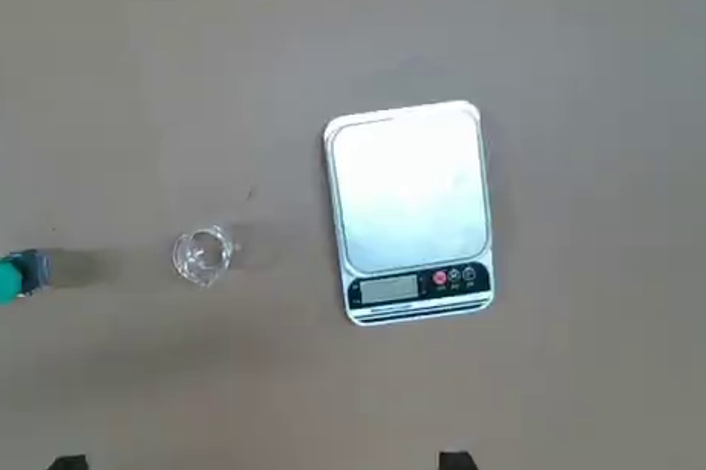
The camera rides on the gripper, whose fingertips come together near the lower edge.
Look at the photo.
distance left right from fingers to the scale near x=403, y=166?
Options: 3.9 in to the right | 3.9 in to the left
3.9 in to the right
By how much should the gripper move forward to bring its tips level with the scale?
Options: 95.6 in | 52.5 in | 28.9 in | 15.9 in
15.9 in
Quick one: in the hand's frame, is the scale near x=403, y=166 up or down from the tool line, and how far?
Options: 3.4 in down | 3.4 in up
3.4 in up
